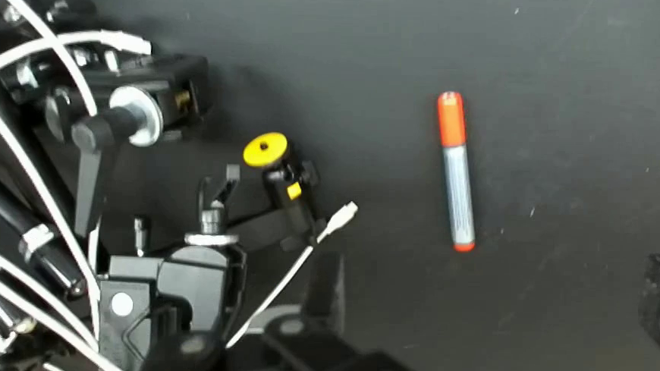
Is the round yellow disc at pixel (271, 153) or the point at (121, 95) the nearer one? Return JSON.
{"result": "point at (121, 95)"}

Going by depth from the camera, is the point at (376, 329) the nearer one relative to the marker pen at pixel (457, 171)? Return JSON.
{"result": false}

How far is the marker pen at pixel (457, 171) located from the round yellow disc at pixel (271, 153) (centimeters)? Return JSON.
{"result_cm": 13.9}

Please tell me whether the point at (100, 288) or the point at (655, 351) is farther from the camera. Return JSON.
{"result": "point at (655, 351)"}

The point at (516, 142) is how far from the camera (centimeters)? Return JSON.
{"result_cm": 41.7}

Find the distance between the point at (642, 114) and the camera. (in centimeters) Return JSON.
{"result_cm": 38.9}

